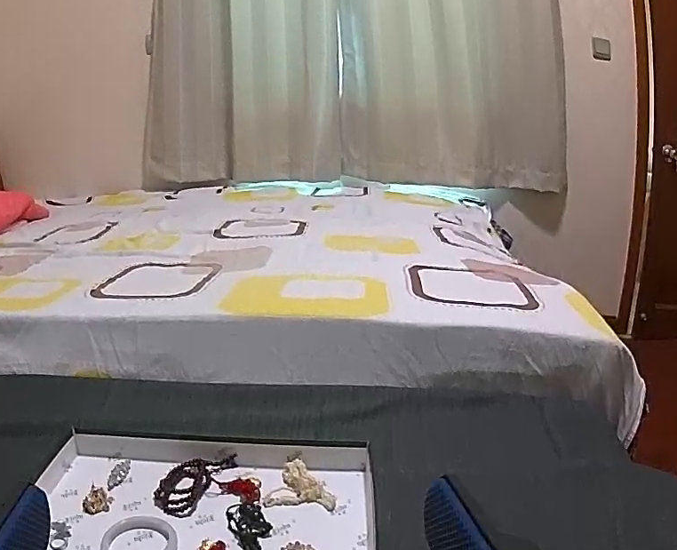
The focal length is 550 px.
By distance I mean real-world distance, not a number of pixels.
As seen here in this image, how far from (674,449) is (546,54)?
1461 mm

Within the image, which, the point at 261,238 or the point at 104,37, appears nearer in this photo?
the point at 261,238

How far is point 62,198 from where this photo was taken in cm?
219.2

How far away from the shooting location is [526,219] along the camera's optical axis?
212.9 cm

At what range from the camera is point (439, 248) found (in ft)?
4.001

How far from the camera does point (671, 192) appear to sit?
203.0 cm

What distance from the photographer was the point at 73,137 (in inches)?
83.81

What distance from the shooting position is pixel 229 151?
2.070 metres

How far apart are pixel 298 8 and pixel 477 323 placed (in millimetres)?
1597

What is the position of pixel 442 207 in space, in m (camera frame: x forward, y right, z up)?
(1.811, 0.351, 0.229)

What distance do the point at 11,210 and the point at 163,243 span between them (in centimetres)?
75.9

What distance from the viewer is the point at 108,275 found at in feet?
3.362

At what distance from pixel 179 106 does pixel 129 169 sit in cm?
37.5

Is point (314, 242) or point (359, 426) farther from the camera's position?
point (314, 242)

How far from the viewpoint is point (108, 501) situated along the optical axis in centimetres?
46.1

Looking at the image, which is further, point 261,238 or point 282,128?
point 282,128

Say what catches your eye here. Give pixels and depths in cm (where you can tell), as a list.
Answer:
- dark bead bracelet (187, 483)
- pale jade bangle (139, 546)
- shallow white-lined tray (369, 522): 44.2 cm

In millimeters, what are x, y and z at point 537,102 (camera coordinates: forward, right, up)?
(1952, 790, 675)
